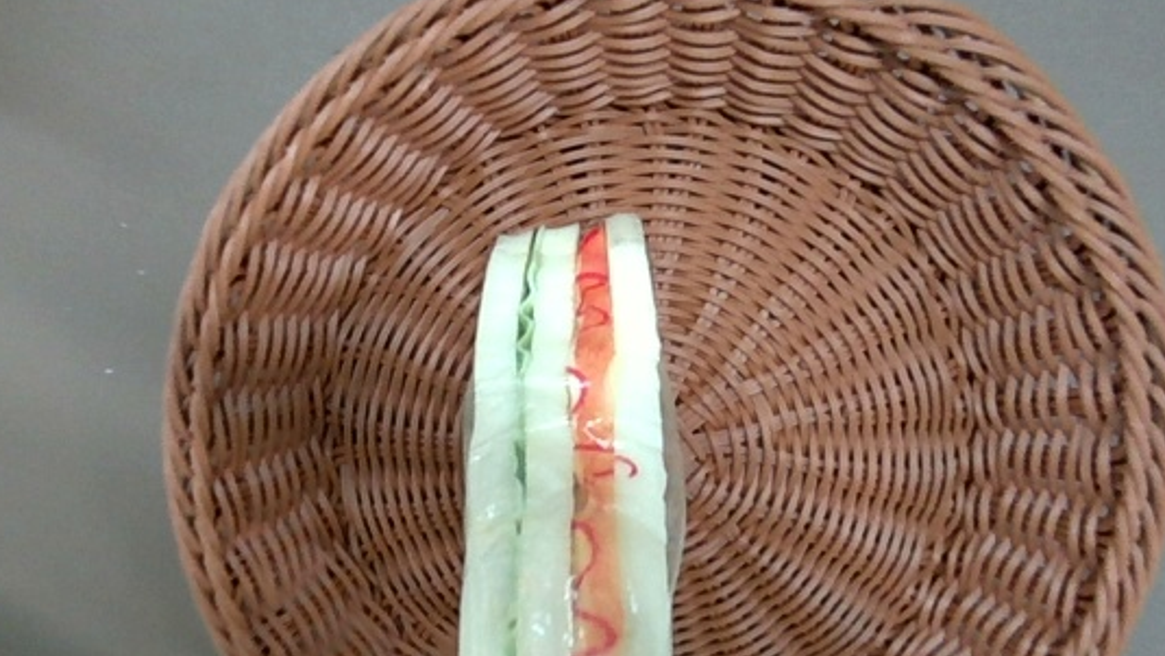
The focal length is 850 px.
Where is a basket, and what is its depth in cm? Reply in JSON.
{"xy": [896, 345], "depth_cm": 27.5}
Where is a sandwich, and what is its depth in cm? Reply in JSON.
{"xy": [567, 482], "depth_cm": 20.6}
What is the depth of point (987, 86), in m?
0.218
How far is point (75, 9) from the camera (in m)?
0.286
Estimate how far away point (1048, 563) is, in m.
0.259
